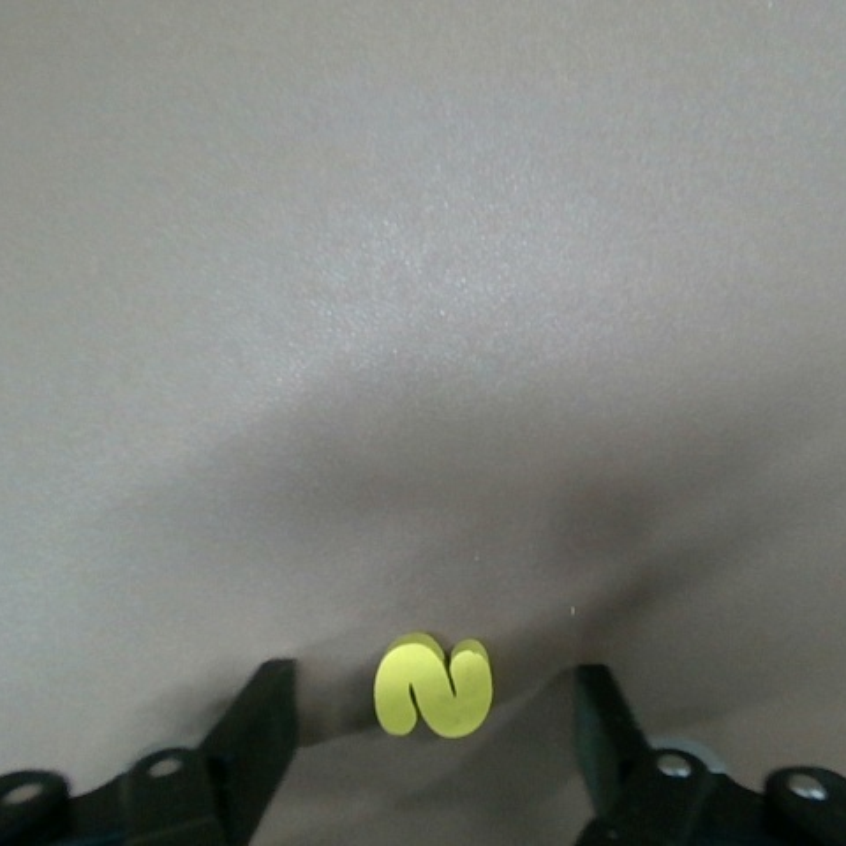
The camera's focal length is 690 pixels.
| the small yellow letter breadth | 2.5 centimetres |
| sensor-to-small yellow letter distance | 14.6 centimetres |
